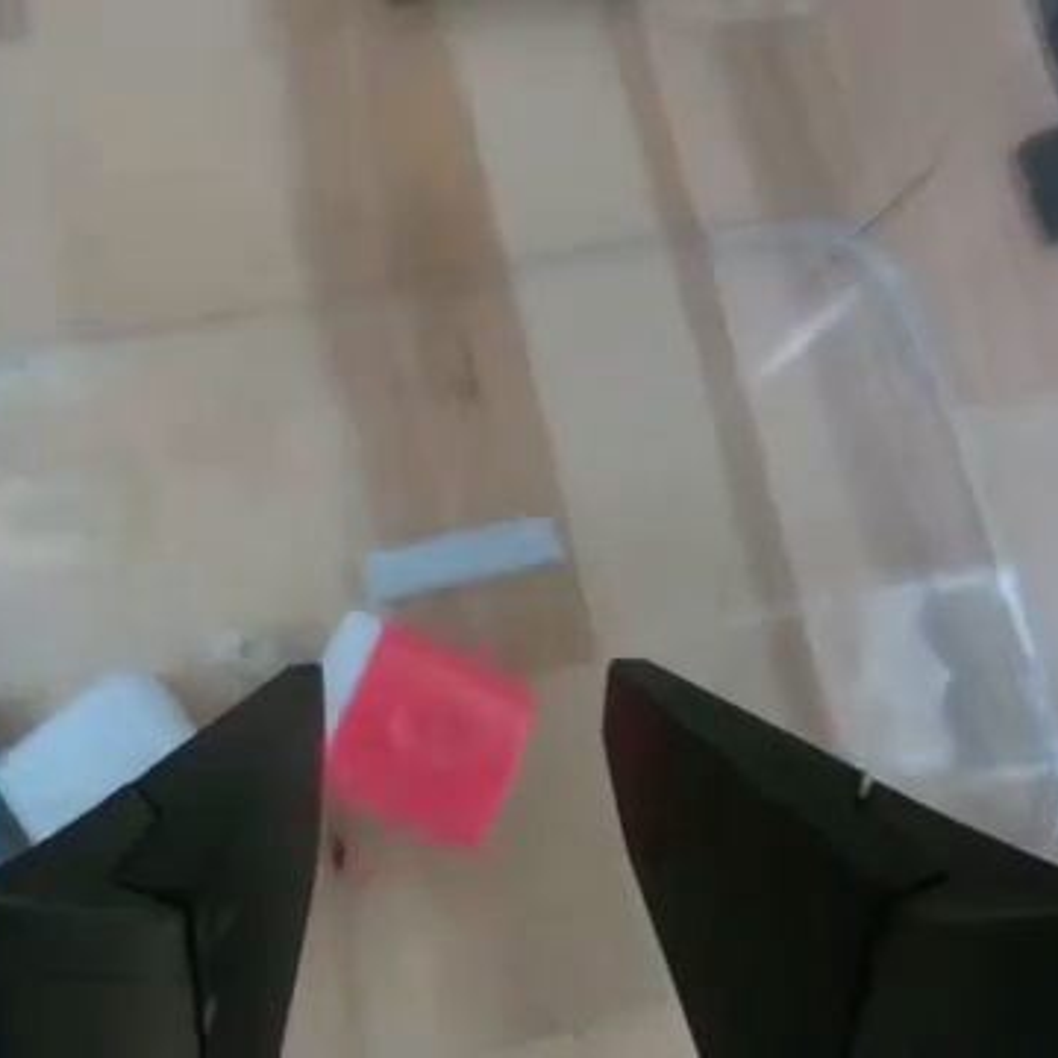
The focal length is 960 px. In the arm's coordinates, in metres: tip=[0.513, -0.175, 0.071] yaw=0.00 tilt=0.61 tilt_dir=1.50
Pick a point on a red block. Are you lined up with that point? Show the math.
Red block: at (430, 733)
Where the gripper would land if lowered vertically: (446, 726)
Offset right in the picture ≈ -0.003 m
Offset up in the picture ≈ -0.001 m
Picture right, in the arm's axes = (cos(yaw), sin(yaw)) = (cos(0.00), sin(0.00)) = (1.000, 0.000)
Picture up, in the arm's axes = (-sin(yaw), cos(yaw)) = (0.000, 1.000)
Move = offset right * picture right + offset up * picture up = -0.003 * (1.000, 0.000) + (-0.001) * (0.000, 1.000) = (-0.003, -0.001) m
Target = tip + move = (0.513, -0.175) + (-0.003, -0.001) = (0.510, -0.176) m
Distance to move = sqrt((-0.003)^2 + (-0.001)^2) = 0.003 m
Lined up (within 0.02 m)? 0.003 < 0.02, so yes
